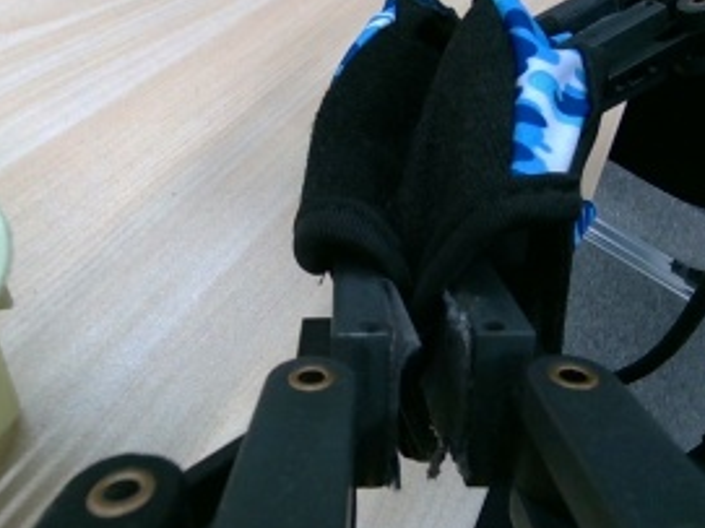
Input: How far away from the viewer does point (459, 336) sit?
A) 0.079 m B) 0.170 m
Output: A
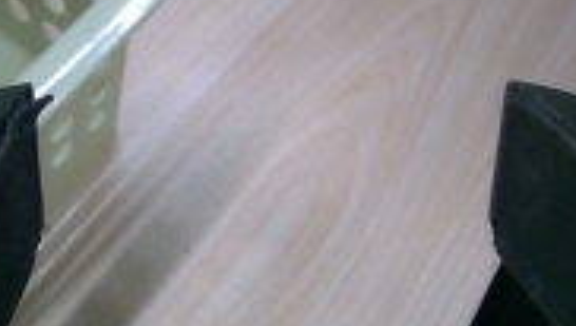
Input: How far away from the viewer does point (555, 71) sit?
A) 0.579 m B) 0.064 m C) 0.277 m D) 0.133 m
Output: C
